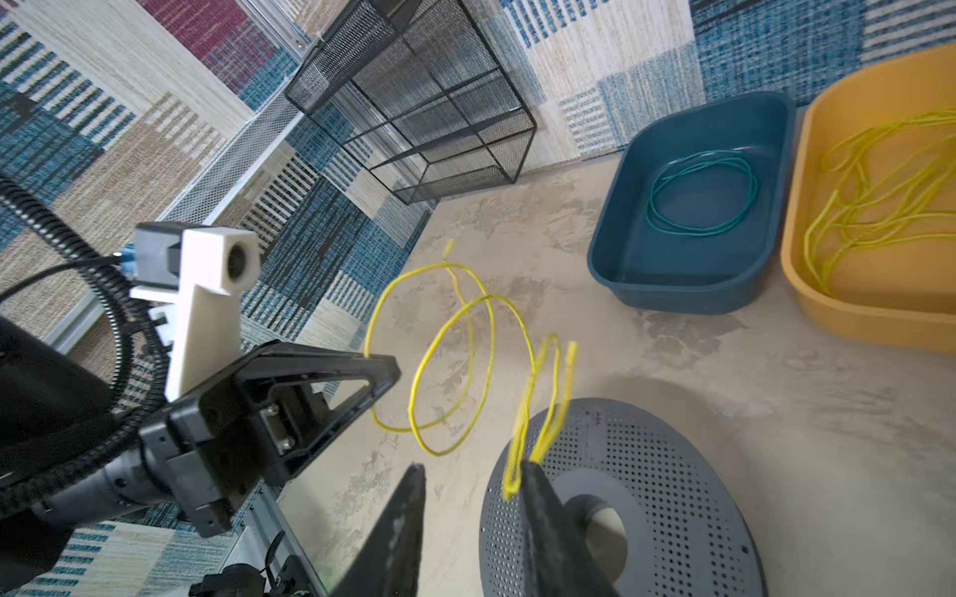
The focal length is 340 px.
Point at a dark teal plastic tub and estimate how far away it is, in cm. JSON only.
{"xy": [665, 272], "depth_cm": 39.3}
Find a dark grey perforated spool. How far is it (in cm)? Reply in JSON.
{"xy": [692, 554], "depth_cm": 21.2}
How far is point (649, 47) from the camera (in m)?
0.45
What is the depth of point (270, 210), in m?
0.68
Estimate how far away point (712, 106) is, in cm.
39.3
